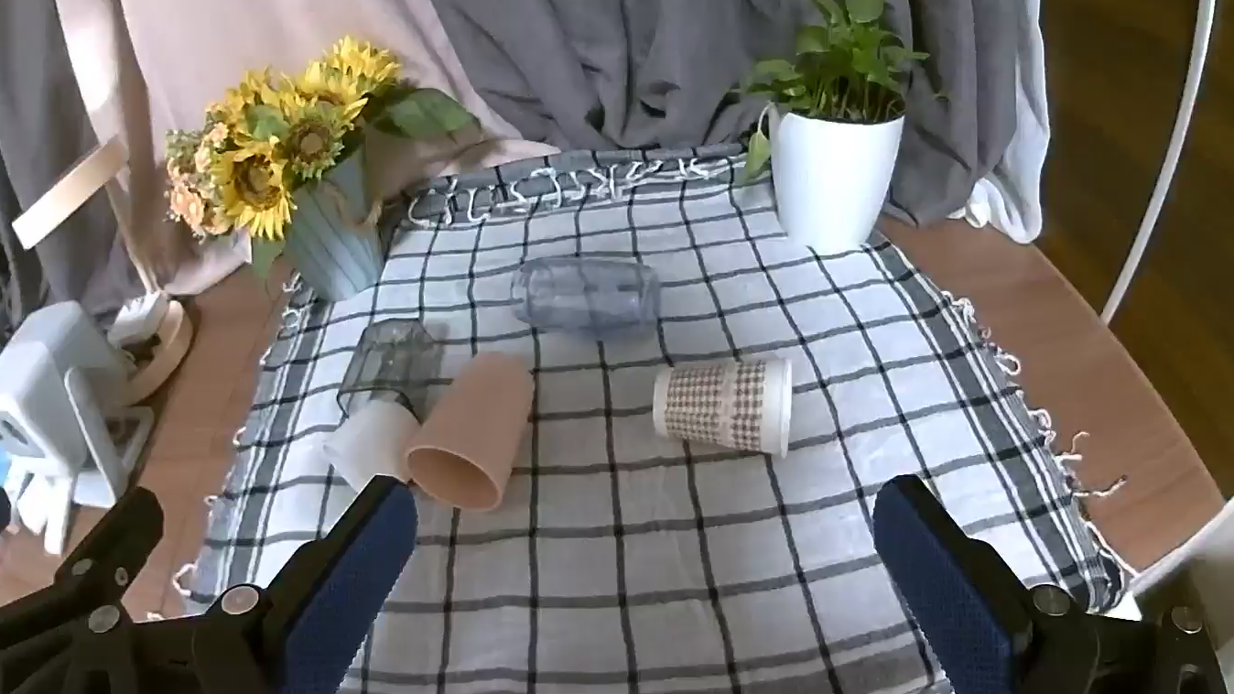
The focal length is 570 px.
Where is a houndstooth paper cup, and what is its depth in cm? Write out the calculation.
Position in the image: (723, 405)
Edge pixels: (653, 397), (792, 408)
Apparent size = sqrt((792 - 653)**2 + (408 - 397)**2) = 139 px
Real size ~ 9.6 cm
Distance = focal length * real size / apparent size = 570 * 9.6 / 139 = 39.4 cm
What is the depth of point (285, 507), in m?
0.378
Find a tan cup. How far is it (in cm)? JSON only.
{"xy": [470, 432], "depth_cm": 35.3}
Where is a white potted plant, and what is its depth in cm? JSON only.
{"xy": [835, 146], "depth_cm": 47.6}
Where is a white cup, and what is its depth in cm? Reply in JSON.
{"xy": [363, 439], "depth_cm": 35.6}
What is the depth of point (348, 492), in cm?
39.0
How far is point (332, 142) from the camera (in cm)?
41.8
